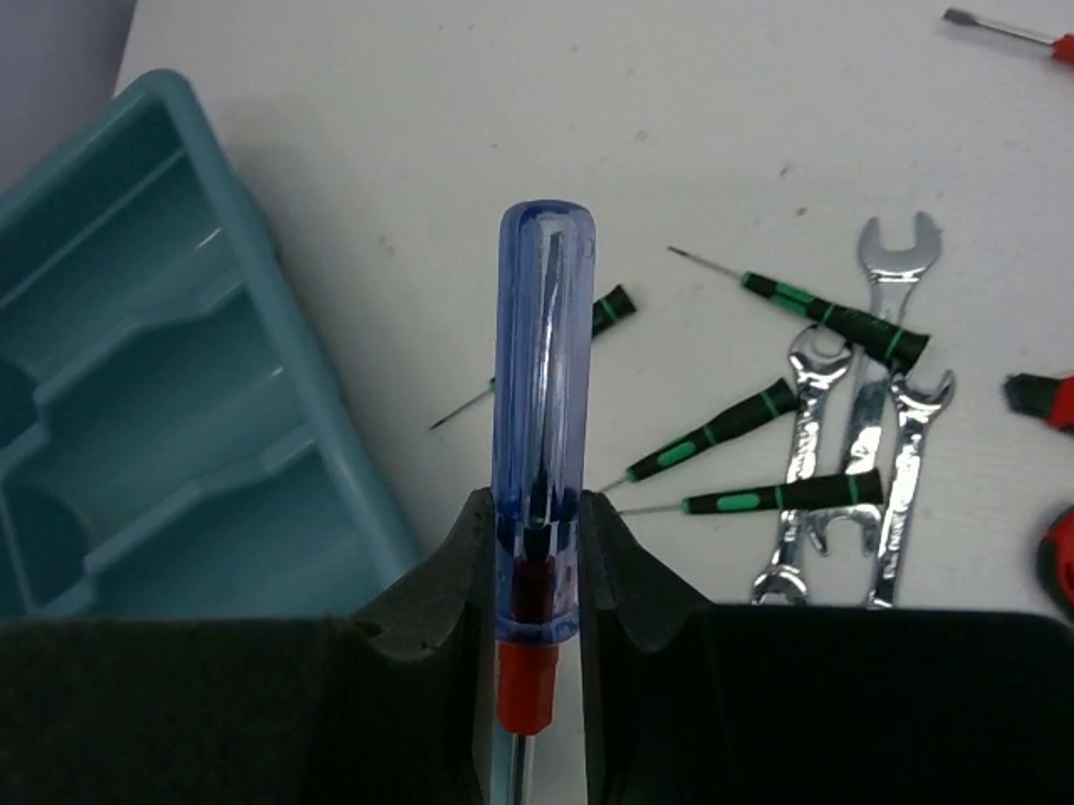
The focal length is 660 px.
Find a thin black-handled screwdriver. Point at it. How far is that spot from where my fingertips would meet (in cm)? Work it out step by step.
Where the fingertips would meet: pixel (536, 510), depth: about 14.9 cm
Thin black-handled screwdriver: pixel (777, 401), depth: about 34.2 cm
Forward = object depth - fingertip depth = 34.2 - 14.9 = 19.3 cm
Right of the fingertips: about 12.3 cm
Down from the fingertips: about -2.6 cm
Straight-line distance = sqrt(forward^2 + right^2 + down^2) = sqrt(19.3^2 + 12.3^2 + (-2.6)^2) = 23.0 cm
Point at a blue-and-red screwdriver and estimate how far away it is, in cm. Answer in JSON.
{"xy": [546, 235], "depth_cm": 12.5}
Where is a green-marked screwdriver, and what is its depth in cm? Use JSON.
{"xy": [896, 347], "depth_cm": 32.4}
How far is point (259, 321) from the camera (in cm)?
42.9
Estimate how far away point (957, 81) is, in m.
0.355
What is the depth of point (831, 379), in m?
0.347
